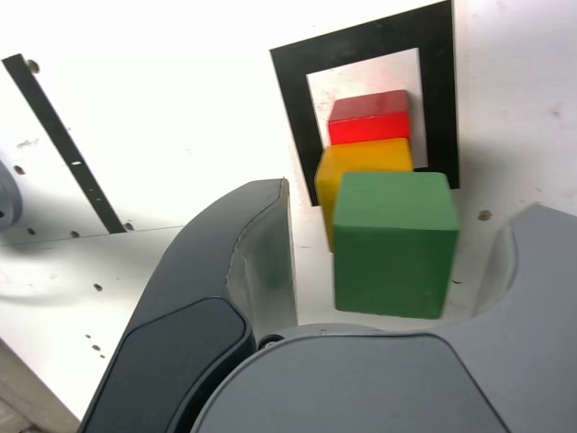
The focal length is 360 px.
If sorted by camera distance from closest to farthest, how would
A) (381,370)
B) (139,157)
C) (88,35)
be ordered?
(381,370) → (88,35) → (139,157)

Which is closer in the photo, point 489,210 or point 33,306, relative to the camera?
point 489,210

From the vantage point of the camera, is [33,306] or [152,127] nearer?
[152,127]

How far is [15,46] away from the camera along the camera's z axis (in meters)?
0.239

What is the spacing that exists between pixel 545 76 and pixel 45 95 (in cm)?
31.6

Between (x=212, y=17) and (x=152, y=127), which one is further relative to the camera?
(x=152, y=127)

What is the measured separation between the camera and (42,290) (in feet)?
1.284

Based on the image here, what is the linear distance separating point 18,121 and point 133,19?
13.8cm

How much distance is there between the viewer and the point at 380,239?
11.3 centimetres

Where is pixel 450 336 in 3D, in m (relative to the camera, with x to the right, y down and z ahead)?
(0.027, 0.020, 0.059)

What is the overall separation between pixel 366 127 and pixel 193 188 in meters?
0.146

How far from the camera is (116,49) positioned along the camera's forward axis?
0.737 ft

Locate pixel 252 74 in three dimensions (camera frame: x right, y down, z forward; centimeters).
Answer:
(-2.2, -8.5, 21.5)

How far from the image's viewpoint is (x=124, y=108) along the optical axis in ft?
0.808

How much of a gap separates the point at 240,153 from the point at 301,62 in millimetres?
73

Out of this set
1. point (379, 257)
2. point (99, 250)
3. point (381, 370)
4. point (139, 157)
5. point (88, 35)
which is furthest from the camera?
point (99, 250)

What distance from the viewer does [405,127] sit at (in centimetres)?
17.2

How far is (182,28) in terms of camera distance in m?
0.209

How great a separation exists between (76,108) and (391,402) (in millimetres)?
283

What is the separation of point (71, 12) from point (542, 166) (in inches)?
11.76

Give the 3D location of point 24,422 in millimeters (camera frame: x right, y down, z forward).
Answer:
(-1846, 1438, 2474)

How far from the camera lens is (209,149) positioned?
9.81 inches

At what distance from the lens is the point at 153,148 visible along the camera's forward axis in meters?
0.259
